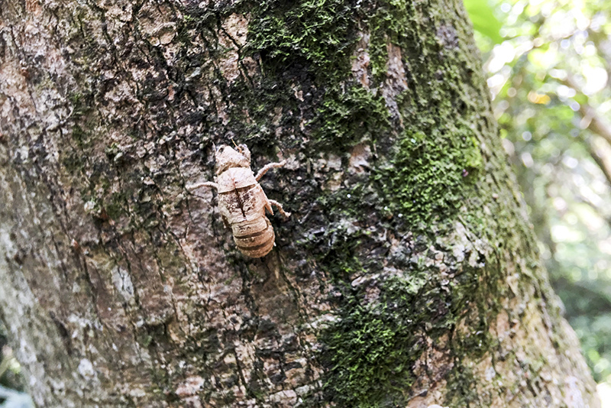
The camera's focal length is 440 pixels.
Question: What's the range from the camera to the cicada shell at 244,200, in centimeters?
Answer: It's about 12 cm away.

